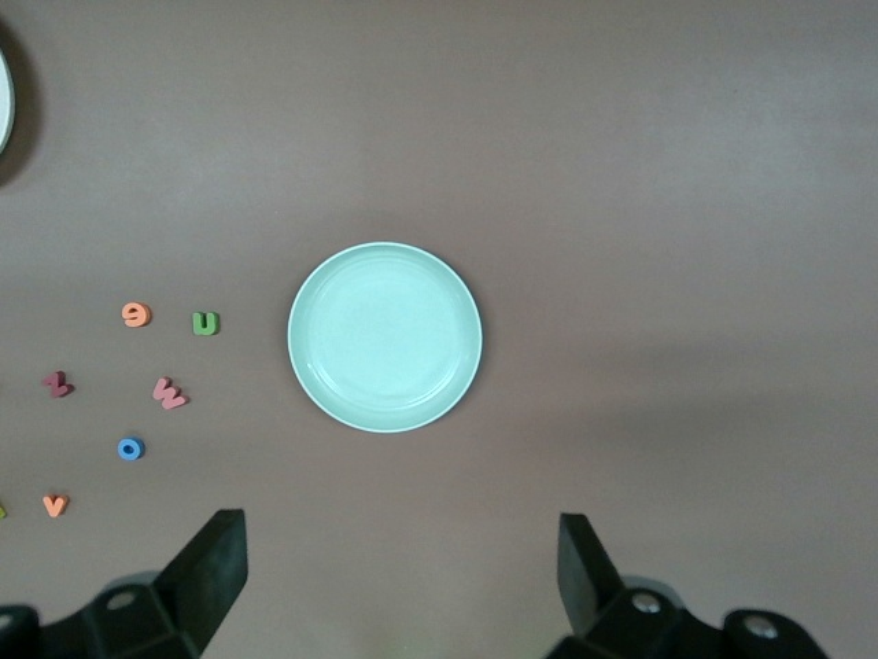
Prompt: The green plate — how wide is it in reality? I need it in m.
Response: about 0.201 meters

